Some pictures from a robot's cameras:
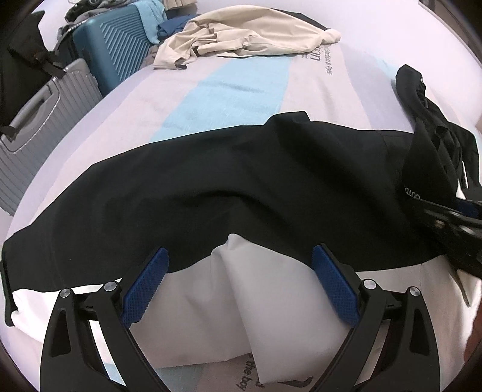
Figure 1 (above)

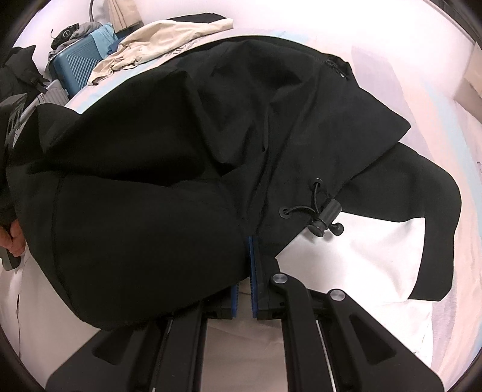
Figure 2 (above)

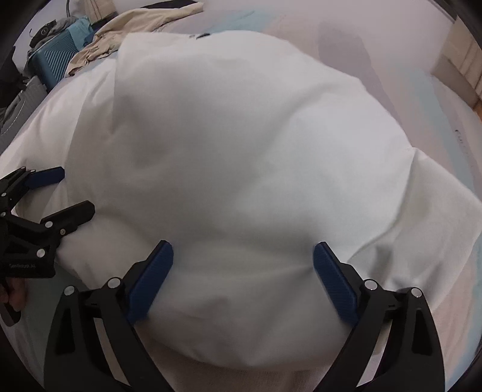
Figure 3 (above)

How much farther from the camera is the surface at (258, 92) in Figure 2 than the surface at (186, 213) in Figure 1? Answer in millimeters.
24 mm
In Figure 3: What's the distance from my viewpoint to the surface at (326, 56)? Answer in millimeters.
284 mm
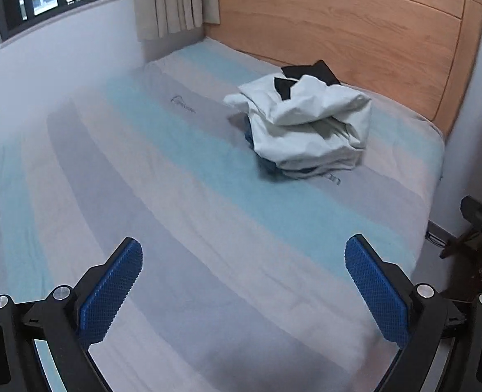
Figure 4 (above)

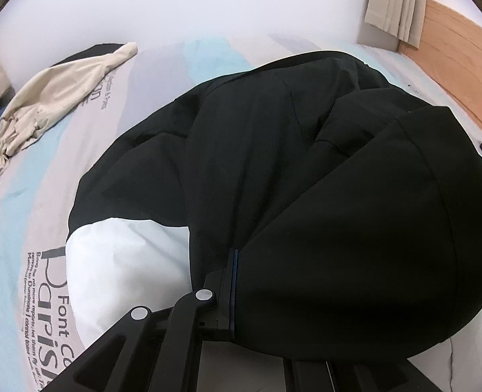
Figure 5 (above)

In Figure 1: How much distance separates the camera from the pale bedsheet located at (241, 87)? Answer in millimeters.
257 mm
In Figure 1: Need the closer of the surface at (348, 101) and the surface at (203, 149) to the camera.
The surface at (203, 149)
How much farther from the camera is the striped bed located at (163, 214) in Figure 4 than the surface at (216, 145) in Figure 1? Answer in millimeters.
370 mm
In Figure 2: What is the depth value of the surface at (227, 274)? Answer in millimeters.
82 mm
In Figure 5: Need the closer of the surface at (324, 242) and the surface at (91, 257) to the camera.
The surface at (324, 242)
